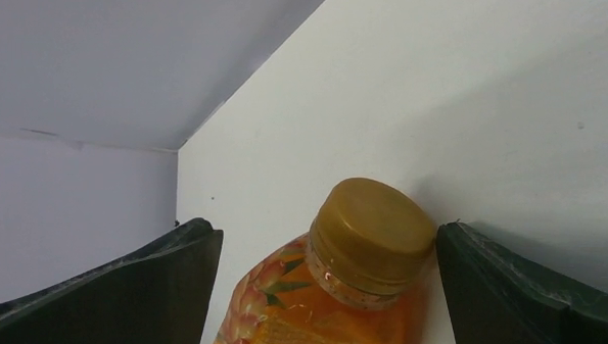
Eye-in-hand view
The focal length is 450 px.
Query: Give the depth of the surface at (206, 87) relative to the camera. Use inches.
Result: approximately 16.9 in
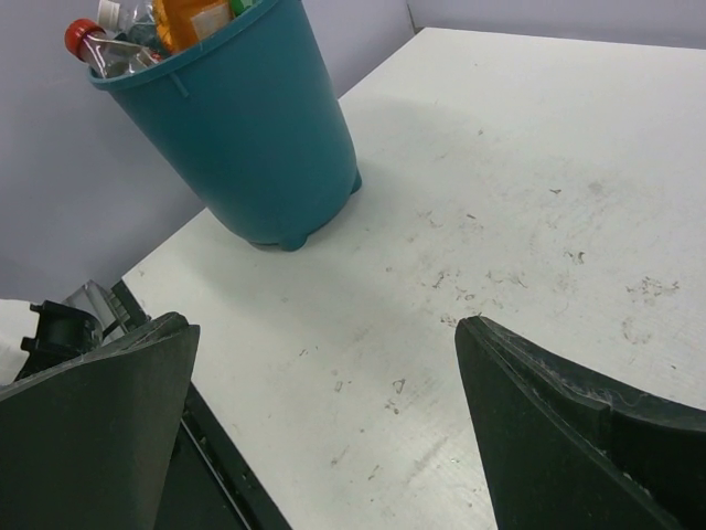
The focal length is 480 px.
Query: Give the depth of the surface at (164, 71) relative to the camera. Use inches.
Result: approximately 16.1 in
